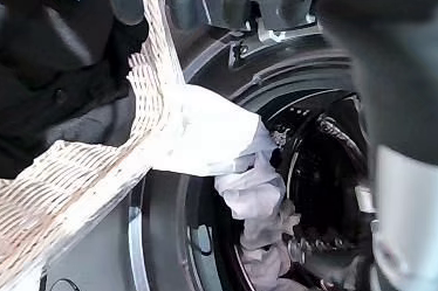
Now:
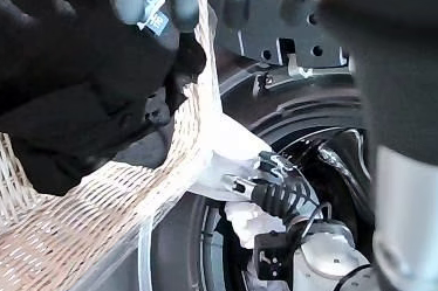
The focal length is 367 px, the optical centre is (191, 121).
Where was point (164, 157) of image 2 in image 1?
[126, 134]
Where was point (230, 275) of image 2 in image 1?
[221, 250]
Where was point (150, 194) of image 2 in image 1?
[111, 172]
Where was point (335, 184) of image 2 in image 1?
[335, 154]
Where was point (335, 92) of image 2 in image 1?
[311, 54]
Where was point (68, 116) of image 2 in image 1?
out of view
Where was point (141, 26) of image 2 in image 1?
out of view
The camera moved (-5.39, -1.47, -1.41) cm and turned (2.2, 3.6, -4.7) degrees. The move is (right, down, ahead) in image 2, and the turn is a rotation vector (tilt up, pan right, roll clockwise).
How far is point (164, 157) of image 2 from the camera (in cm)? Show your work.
In image 1: (126, 134)
Lens distortion: small
With the camera's turn undone = (126, 134) rotated by (-2.2, -3.6, 4.7) degrees = (100, 142)
Shift in x = 100 - 164 = -64 px
Pixels from centre = 100 - 191 = -91 px
Depth = (focal length * move right - pixels from centre * move ahead) / shift = (367 * (-5.39) - (-91) * (-1.41)) / (-64) = (-1978.13 - 128.31) / (-64) = -2106.44 / (-64) = 32.9 cm
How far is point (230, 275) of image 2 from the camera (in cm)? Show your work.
In image 1: (221, 250)
Lens distortion: small
With the camera's turn undone = (221, 250) rotated by (-2.2, -3.6, 4.7) degrees = (187, 267)
Shift in x = 187 - 230 = -43 px
Pixels from centre = 187 - 191 = -4 px
Depth = (focal length * move right - pixels from centre * move ahead) / shift = (367 * (-5.39) - (-4) * (-1.41)) / (-43) = (-1978.13 - 5.64) / (-43) = -1983.77 / (-43) = 46.1 cm
